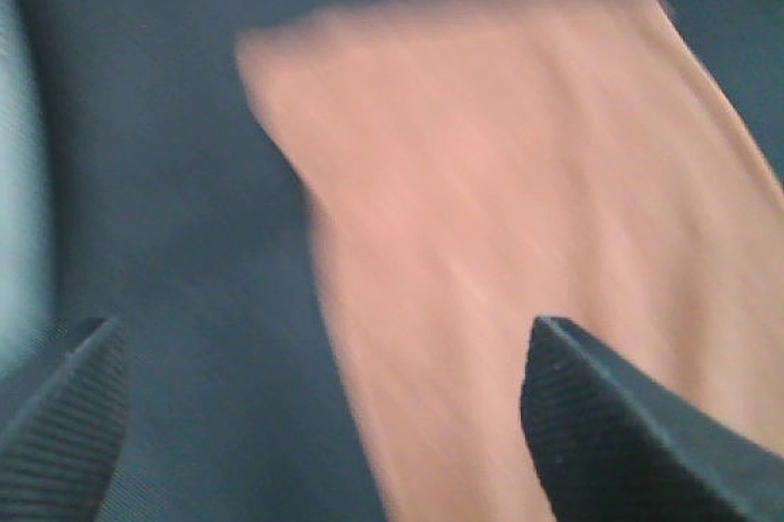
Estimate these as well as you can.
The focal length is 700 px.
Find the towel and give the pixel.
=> [542, 201]
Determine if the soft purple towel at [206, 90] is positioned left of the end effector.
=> not found
